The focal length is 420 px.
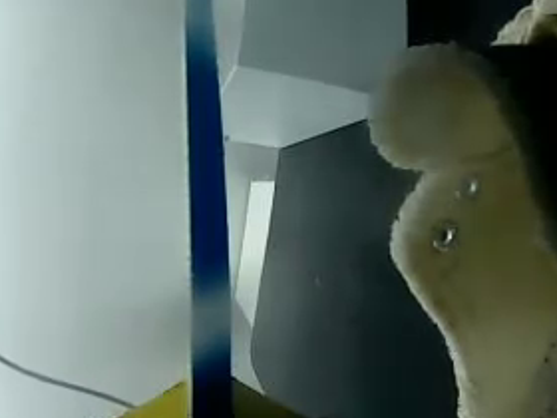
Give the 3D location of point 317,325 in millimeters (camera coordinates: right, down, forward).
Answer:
(44, 125, 443)

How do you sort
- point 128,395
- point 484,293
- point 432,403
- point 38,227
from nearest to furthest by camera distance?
point 484,293 → point 432,403 → point 38,227 → point 128,395

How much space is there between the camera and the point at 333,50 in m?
0.309

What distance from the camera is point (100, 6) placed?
4.445ft

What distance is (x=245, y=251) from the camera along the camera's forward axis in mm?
1519

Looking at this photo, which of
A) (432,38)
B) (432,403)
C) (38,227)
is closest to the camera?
(432,403)

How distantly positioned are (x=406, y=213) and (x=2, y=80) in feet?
5.437

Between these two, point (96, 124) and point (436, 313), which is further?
point (96, 124)

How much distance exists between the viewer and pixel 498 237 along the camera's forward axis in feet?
0.399

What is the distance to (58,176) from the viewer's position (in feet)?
4.515

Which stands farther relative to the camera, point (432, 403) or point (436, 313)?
point (432, 403)

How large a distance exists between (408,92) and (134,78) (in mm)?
1503

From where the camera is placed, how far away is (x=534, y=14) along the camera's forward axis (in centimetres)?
10.1

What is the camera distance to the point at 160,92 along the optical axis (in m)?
1.446

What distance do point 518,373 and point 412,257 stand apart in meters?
0.057

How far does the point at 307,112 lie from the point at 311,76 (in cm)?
10.2

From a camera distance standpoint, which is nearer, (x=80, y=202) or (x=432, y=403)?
(x=432, y=403)

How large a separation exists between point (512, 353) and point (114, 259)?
149.7 cm

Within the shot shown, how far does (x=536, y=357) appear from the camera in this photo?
11.4cm

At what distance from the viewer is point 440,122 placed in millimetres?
99

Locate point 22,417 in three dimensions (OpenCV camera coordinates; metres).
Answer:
(-1.025, 0.855, 1.329)

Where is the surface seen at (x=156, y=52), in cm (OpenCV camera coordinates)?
(-43.4, -58.4, 142.7)

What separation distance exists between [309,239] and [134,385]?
133.3cm
